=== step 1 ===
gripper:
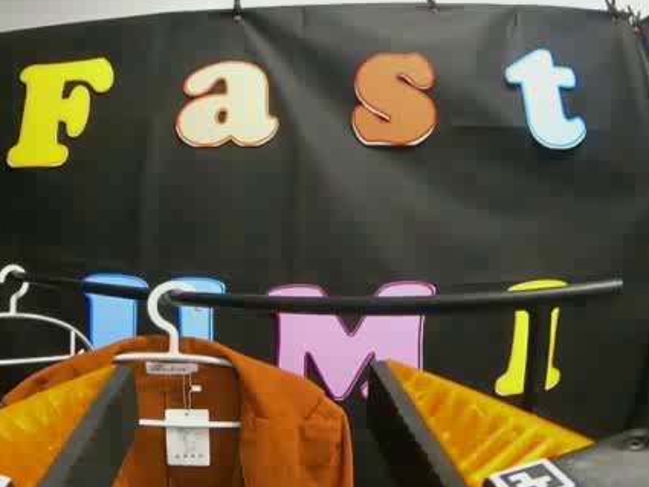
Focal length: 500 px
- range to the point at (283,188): 1.01 m
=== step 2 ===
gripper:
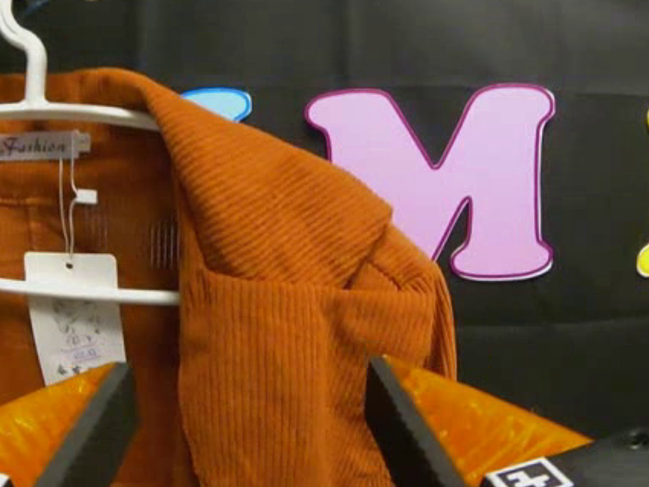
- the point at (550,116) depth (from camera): 0.58 m
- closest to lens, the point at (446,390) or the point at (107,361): The point at (446,390)
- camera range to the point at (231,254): 0.18 m
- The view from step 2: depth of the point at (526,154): 0.60 m
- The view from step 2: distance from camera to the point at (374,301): 0.21 m
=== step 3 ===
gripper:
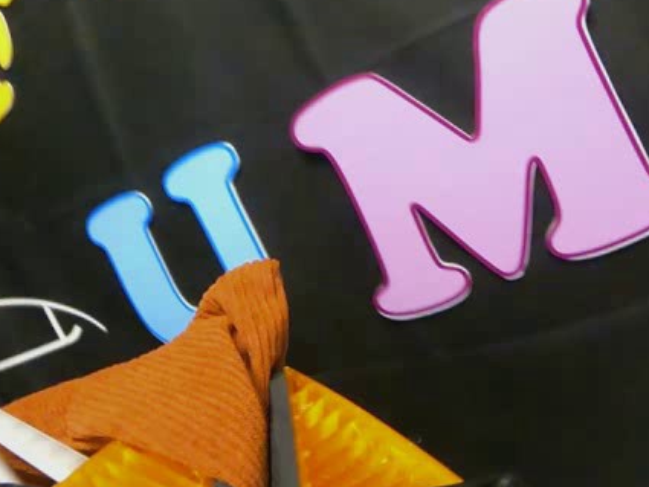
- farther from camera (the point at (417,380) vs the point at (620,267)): The point at (417,380)
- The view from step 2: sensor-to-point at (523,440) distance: 0.10 m
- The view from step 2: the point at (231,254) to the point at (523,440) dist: 0.13 m
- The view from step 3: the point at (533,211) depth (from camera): 0.43 m
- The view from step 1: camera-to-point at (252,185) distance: 1.01 m
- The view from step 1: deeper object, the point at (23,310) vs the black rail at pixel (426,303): The point at (23,310)
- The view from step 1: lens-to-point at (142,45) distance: 1.05 m
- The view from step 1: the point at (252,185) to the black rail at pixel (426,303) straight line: 0.72 m
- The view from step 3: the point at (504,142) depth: 0.42 m
